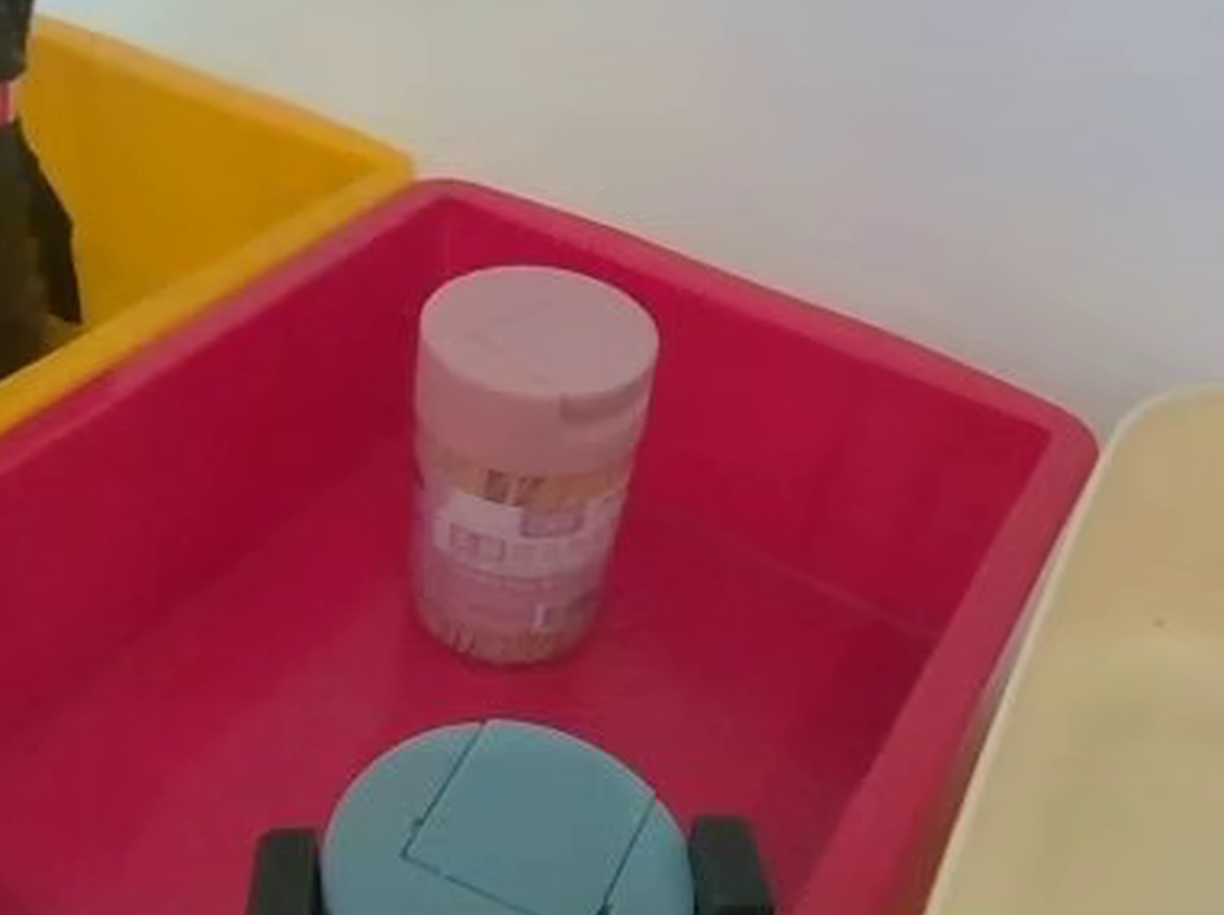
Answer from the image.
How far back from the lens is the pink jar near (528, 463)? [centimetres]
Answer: Around 25.4 centimetres
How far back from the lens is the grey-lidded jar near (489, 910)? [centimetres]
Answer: Around 16.6 centimetres
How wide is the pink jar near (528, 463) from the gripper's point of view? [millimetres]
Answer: Around 46 millimetres
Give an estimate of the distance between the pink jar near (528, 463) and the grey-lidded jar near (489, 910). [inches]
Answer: Around 4.4 inches
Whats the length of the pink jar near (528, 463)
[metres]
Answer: Around 0.089 metres
